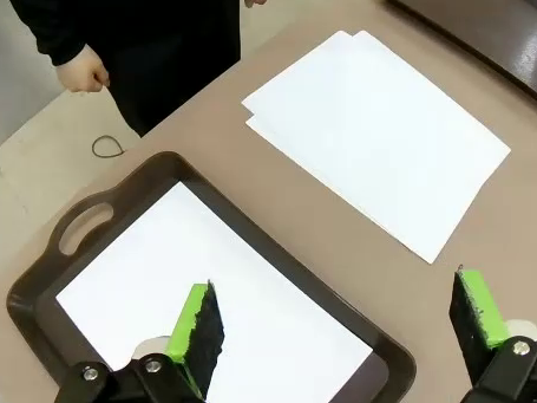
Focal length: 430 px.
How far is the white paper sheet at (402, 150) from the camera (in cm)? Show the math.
Actual size ≈ 31.5 cm
Endpoints: (291, 66), (470, 203)
Size in pixels = √((470 - 291)² + (203 - 66)²) = 225 px
Distance from the camera = focal length × actual size / size in pixels = 430 × 31.5 / 225 = 60.2 cm
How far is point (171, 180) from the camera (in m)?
0.500
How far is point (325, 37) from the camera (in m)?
0.649
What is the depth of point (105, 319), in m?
0.408
